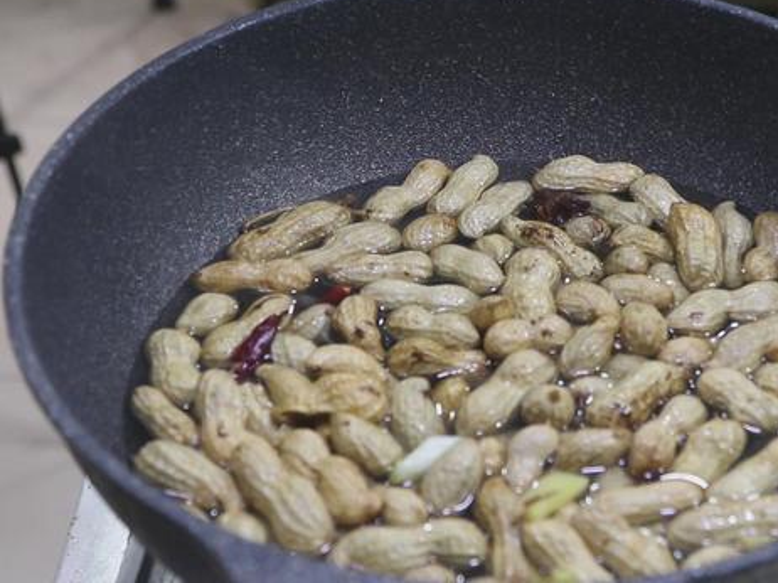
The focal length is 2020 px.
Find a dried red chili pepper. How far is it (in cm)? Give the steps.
Location: (255, 347)
Edge pixels: (236, 378), (278, 314)
Size in pixels = √((278 - 236)² + (378 - 314)²) = 77 px
Real size ≈ 2.7 cm
Distance from the camera = focal length · real size / size in pixels = 2020 · 2.7 / 77 = 70.8 cm
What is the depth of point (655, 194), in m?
0.784
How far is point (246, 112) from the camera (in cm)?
78.1
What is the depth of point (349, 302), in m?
0.730
